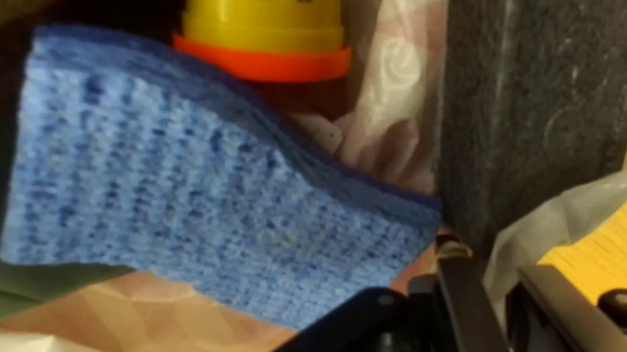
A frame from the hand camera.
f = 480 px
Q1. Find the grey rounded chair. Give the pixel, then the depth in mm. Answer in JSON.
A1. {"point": null, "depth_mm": null}

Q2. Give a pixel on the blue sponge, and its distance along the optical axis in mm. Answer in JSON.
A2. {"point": [212, 179], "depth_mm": 120}

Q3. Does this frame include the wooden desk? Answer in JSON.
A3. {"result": false}

